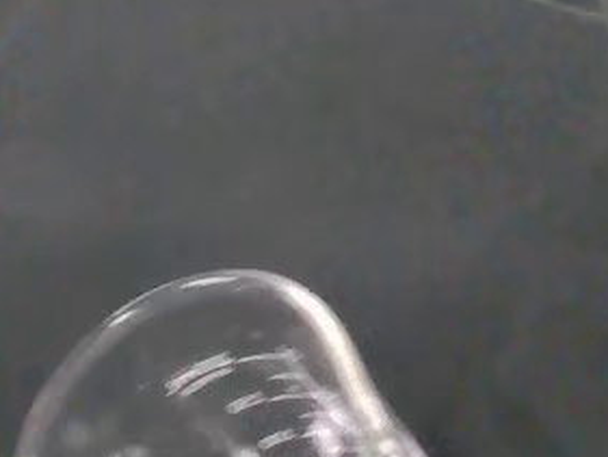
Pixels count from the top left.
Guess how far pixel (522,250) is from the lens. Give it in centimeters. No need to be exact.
36 centimeters.
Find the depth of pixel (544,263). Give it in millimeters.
353 millimeters.
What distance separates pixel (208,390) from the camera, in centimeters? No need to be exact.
33 centimeters.
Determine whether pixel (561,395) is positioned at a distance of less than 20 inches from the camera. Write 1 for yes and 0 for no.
1
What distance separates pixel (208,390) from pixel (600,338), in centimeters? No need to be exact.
10 centimeters.
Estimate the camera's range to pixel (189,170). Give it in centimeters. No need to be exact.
42 centimeters.
